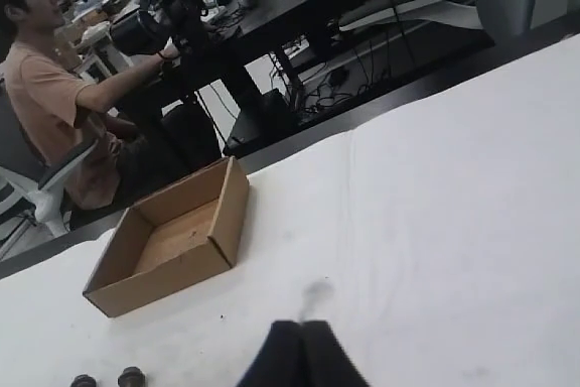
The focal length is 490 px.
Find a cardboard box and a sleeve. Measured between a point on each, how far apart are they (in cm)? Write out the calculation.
Cardboard box: at (176, 239), depth: about 56.4 cm
Sleeve: at (53, 88), depth: about 150.7 cm
Offset across the image: about 74.0 cm
Depth offset = 150.7 - 56.4 = 94.3 cm
Straight-line distance = sqrt(offset across the image^2 + depth offset^2) = sqrt(74.0^2 + 94.3^2) = 119.9 cm
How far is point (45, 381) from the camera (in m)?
0.47
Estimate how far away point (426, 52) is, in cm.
234.9
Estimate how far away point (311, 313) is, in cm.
36.1
